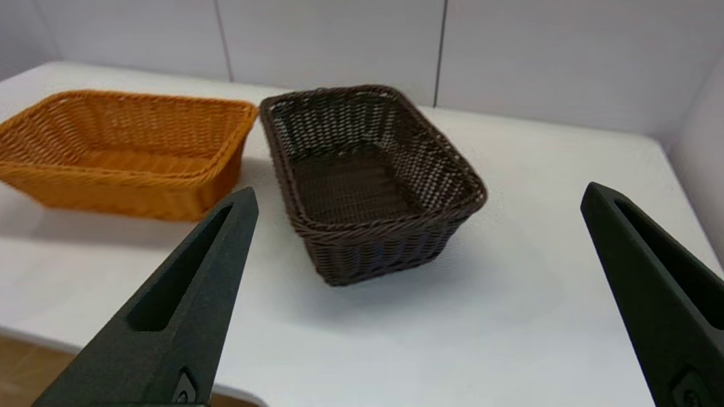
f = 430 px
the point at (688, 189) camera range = 62.3 cm
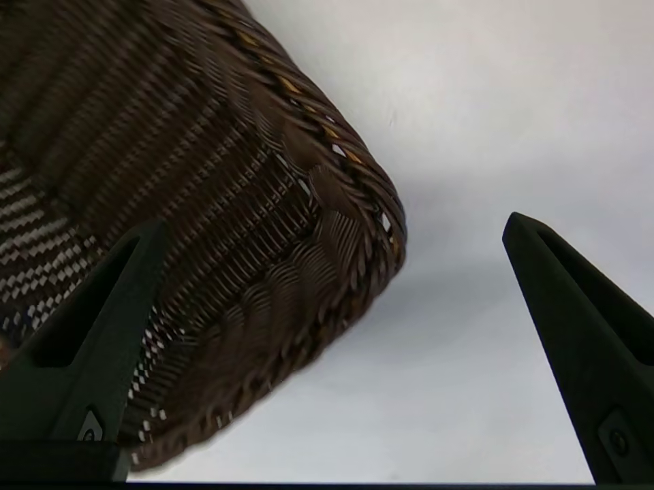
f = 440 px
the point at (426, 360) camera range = 28.7 cm
